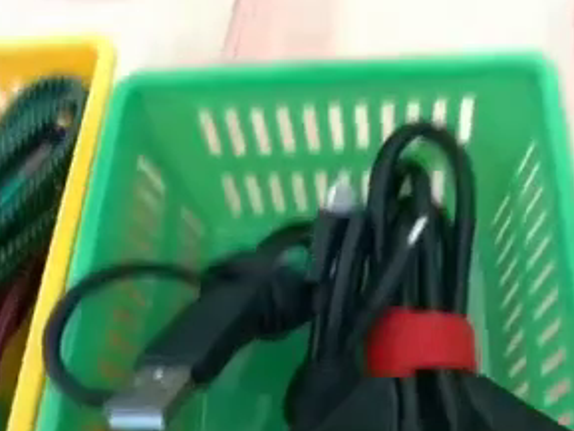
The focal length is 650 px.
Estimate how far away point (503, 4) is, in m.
0.247
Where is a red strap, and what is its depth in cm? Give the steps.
Location: (422, 340)
Opposite edges: (368, 342), (473, 342)
Apparent size = 473 - 368 = 105 px
Physical size: about 2.6 cm
Depth = focal length * physical size / apparent size = 650 * 2.6 / 105 = 16.1 cm
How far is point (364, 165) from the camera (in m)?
0.183
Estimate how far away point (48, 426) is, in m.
0.123
